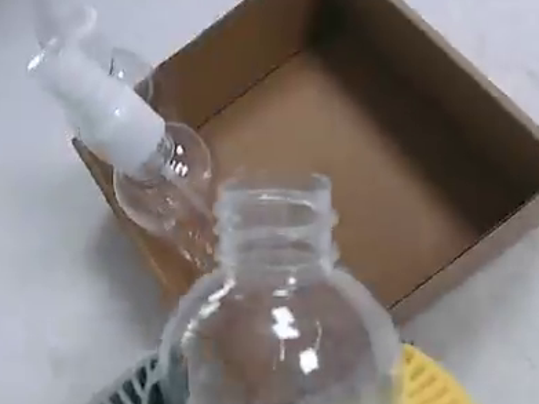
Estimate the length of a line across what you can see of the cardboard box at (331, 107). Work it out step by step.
Real span ≈ 14.9 cm
Edge pixels: (229, 14), (493, 257)
Apparent span = √((493 − 229)² + (257 − 14)²) = 359 px
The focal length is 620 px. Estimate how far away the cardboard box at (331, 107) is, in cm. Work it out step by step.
Distance = focal length × real span ÷ apparent span = 620 × 14.9 ÷ 359 = 25.7 cm
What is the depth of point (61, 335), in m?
0.295
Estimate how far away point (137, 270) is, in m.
0.297
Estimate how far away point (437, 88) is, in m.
0.261
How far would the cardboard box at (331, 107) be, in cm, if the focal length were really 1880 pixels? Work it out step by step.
Distance = focal length × real span ÷ apparent span = 1880 × 14.9 ÷ 359 = 78.0 cm
